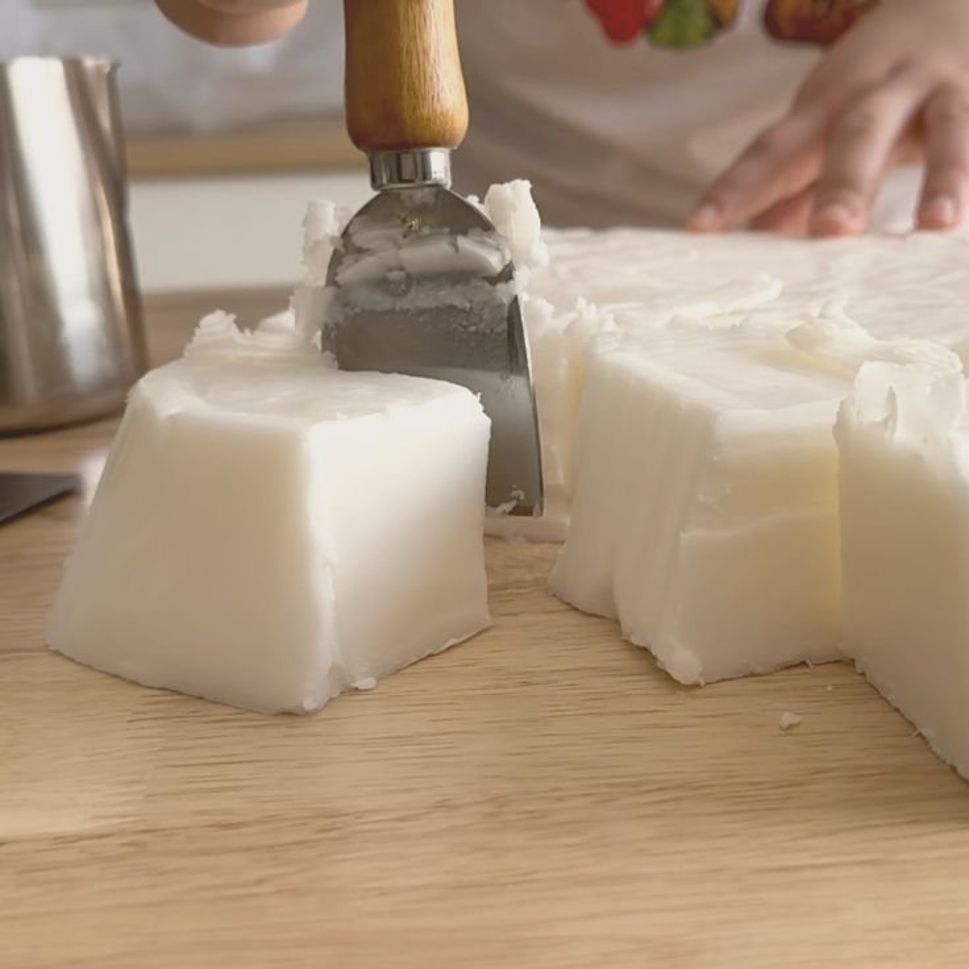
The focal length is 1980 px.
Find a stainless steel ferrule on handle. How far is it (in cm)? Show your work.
Position in the image: (410, 167)
Opposite edges: (370, 170), (449, 165)
Apparent size = sqrt((449 - 370)^2 + (170 - 165)^2) = 79 px
Actual size: about 1.8 cm
Distance = focal length * actual size / apparent size = 1980 * 1.8 / 79 = 45.1 cm
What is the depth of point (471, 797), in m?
0.384
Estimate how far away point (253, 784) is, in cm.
39.0
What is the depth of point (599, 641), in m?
0.443
